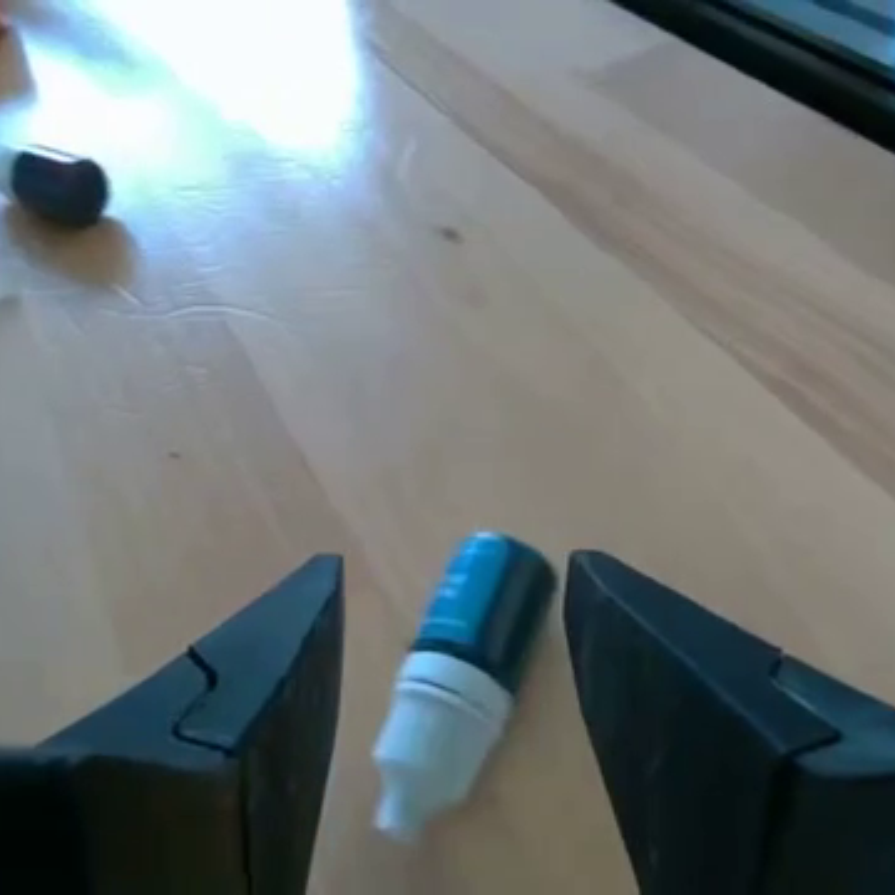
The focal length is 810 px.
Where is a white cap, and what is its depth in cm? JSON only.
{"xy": [448, 697], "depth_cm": 11.8}
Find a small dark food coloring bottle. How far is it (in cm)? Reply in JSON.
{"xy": [58, 185], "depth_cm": 23.2}
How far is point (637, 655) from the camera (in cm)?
8.6
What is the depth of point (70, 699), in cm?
14.3
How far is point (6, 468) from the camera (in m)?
0.183
